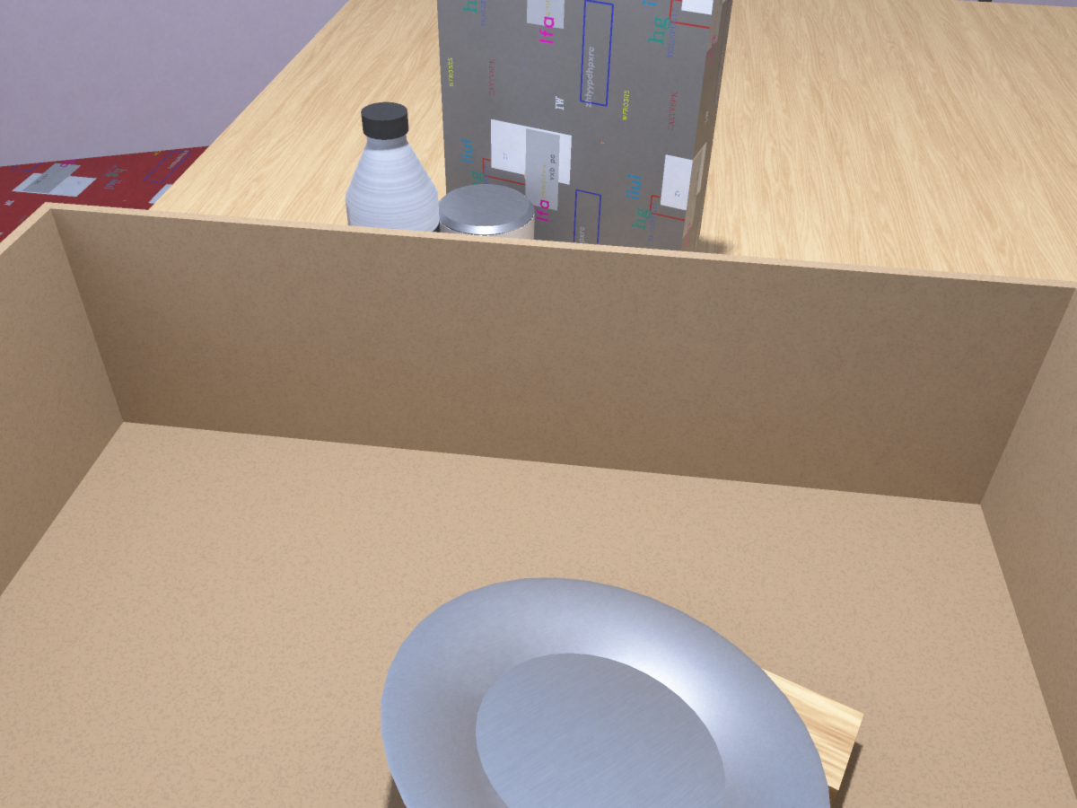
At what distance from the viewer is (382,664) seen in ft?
1.714

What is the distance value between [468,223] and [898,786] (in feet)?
1.458

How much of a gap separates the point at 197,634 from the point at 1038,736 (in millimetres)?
455

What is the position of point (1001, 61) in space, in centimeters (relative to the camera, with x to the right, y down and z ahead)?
(61.4, -45.4, 126.9)

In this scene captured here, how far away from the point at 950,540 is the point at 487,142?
1.417 ft

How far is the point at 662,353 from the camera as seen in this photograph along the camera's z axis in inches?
22.83

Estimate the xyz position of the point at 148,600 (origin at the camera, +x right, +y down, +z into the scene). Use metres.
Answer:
(-0.226, 0.114, 0.554)

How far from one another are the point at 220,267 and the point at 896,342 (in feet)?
1.326

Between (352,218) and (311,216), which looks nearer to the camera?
(352,218)

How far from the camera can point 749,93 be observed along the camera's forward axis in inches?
45.96

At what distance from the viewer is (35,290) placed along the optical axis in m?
0.561

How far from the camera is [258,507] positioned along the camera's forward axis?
612 millimetres

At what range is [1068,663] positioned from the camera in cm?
49.0

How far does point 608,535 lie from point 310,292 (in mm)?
237

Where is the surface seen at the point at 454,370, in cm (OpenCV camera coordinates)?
(-5.3, -2.1, 60.8)

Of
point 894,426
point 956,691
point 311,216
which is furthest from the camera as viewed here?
point 311,216

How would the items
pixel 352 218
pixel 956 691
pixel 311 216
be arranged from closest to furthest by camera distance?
pixel 956 691, pixel 352 218, pixel 311 216

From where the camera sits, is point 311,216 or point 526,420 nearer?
point 526,420

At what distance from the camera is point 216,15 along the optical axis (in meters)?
2.596

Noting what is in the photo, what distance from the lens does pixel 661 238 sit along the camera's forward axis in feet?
2.348

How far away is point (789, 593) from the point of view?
0.565m

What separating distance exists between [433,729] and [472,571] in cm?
16.5

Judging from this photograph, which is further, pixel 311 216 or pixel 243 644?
pixel 311 216
